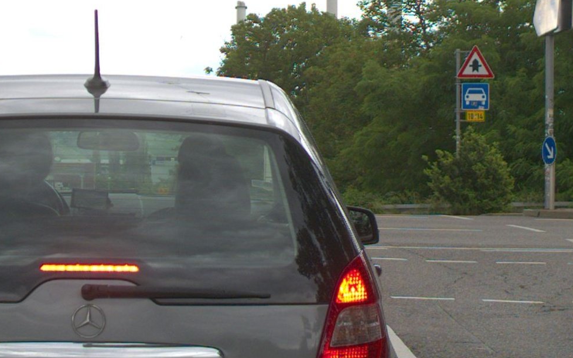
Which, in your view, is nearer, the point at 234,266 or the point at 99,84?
the point at 234,266

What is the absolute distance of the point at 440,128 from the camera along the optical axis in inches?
2551

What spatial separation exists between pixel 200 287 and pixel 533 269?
14.3 metres

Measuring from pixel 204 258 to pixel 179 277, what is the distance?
308mm

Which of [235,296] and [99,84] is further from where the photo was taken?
[99,84]

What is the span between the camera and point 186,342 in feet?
16.7

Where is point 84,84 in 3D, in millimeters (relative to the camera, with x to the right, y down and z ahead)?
(-621, -287, 6152)

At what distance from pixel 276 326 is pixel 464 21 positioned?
187ft

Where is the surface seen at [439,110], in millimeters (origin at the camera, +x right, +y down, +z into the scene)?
(4652, -2092, 61565)

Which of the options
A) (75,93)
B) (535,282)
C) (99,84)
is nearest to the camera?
(75,93)

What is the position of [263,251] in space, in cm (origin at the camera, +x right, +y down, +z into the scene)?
(-6, 19, 523)

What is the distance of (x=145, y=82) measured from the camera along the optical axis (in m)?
5.90

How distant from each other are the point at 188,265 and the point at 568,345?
313 inches

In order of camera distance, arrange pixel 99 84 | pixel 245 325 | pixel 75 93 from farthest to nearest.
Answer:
pixel 99 84 → pixel 75 93 → pixel 245 325

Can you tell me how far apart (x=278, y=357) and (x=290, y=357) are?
75 millimetres

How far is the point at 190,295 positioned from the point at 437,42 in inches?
2701

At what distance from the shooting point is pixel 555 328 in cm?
1399

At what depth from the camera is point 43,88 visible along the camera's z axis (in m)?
5.67

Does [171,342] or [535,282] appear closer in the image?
[171,342]

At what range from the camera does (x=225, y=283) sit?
17.8 feet

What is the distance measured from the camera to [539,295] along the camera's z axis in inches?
654

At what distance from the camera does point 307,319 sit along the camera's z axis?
519 cm

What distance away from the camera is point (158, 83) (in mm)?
6009
